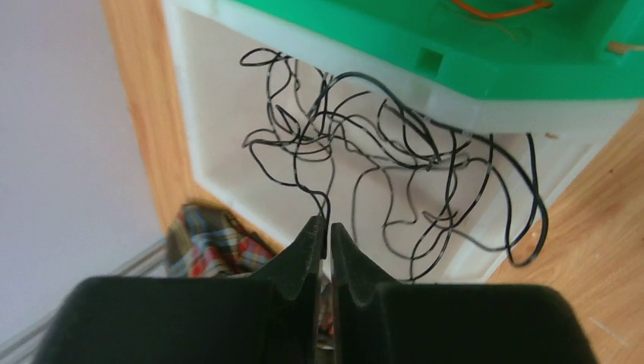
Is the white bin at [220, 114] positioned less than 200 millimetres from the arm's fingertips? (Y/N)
Y
